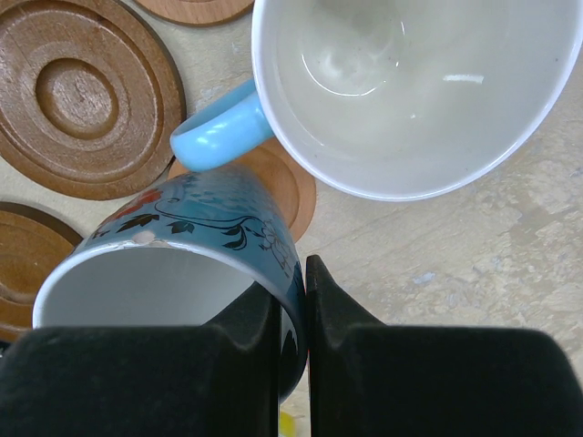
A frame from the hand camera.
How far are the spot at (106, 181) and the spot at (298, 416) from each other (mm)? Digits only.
259
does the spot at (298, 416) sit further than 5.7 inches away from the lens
yes
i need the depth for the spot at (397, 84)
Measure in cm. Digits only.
17.7
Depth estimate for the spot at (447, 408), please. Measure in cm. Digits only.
3.0
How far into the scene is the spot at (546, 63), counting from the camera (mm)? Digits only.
95
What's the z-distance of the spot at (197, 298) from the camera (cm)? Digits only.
15.9
